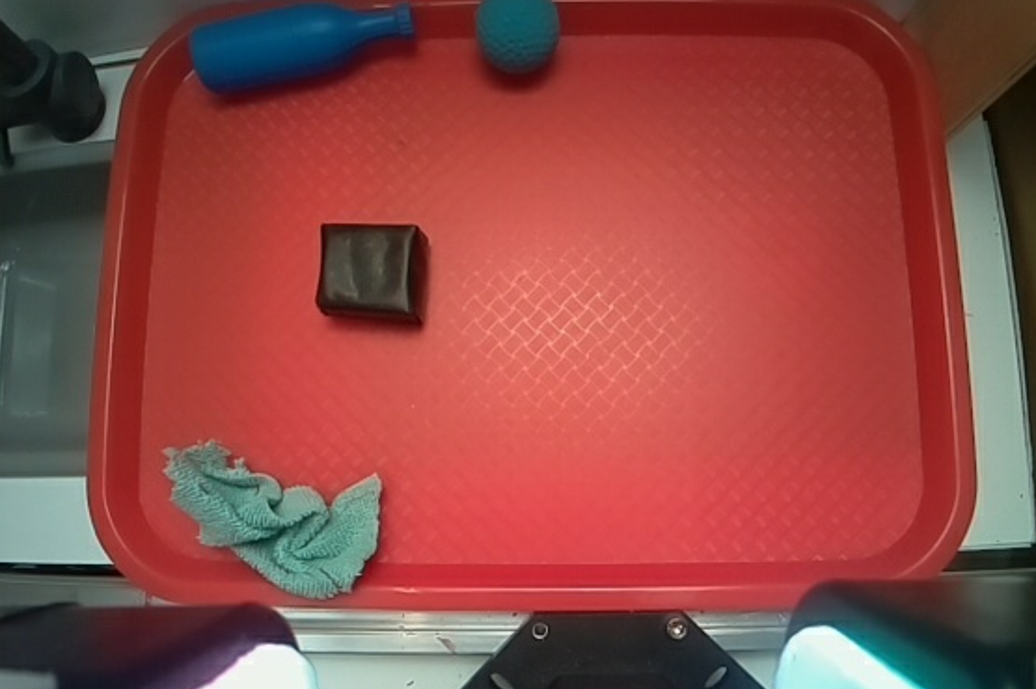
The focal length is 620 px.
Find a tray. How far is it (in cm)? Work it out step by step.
Position in the image: (701, 337)
Endpoints: (99, 300), (960, 300)
Apparent span = 960 - 99 = 861 px
True span ≈ 43.8 cm
Distance = focal length * true span / apparent span = 620 * 43.8 / 861 = 31.5 cm
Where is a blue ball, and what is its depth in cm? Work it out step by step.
Position in the image: (515, 25)
Endpoints: (476, 27), (559, 27)
Apparent span = 559 - 476 = 83 px
True span ≈ 4.3 cm
Distance = focal length * true span / apparent span = 620 * 4.3 / 83 = 32.1 cm
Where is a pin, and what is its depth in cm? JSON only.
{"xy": [289, 45], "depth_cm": 30.9}
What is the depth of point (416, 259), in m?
0.303
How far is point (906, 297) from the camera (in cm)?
31.1
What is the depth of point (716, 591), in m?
0.282
